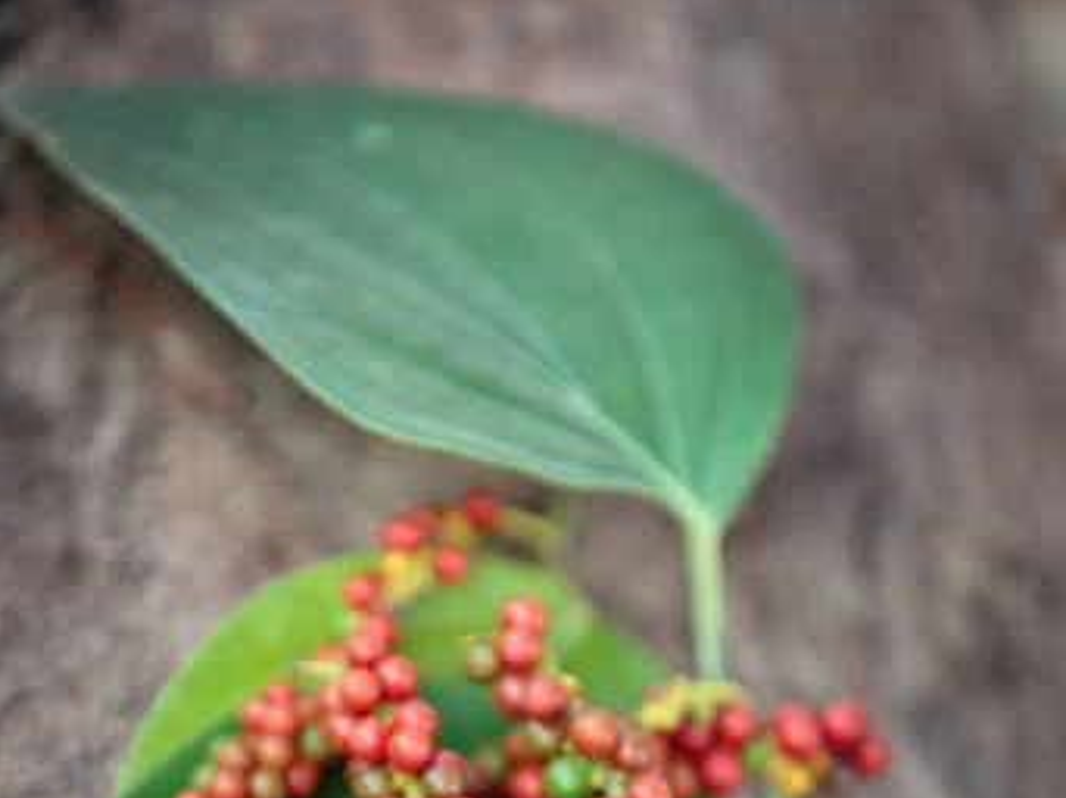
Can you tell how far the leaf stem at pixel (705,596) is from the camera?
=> Roughly 40.5 centimetres
